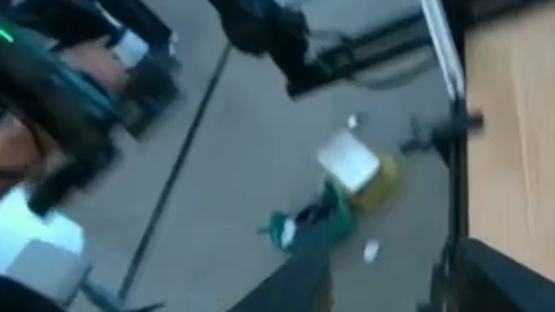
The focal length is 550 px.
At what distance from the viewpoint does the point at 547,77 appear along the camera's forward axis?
564mm

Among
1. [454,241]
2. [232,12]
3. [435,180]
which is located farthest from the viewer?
[435,180]

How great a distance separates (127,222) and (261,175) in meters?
0.80

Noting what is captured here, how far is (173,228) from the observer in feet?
7.89

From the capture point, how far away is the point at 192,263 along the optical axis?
2168 mm

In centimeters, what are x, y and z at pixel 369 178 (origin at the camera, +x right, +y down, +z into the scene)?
(29.7, 7.3, 172.6)

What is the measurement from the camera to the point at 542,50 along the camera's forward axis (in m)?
0.59

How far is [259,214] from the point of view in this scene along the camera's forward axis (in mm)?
2101

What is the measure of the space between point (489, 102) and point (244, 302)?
57.7cm

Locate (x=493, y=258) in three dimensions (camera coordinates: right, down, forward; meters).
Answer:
(0.037, 0.018, 0.090)

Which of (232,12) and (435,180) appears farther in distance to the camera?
(435,180)

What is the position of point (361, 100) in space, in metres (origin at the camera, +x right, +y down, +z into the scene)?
(0.337, -0.217, 2.162)

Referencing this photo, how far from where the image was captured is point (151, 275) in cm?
228.5

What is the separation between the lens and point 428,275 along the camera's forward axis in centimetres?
146.9

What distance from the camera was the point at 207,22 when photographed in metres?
3.77

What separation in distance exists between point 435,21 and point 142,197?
229.4 centimetres

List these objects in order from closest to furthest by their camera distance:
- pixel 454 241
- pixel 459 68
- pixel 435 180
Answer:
pixel 454 241
pixel 459 68
pixel 435 180

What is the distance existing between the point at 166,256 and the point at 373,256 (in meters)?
1.00

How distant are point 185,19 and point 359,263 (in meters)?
2.90

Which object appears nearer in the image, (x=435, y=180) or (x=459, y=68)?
(x=459, y=68)

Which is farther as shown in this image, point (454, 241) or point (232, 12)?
point (232, 12)

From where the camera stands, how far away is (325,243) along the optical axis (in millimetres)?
1753

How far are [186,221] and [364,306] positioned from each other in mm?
1059
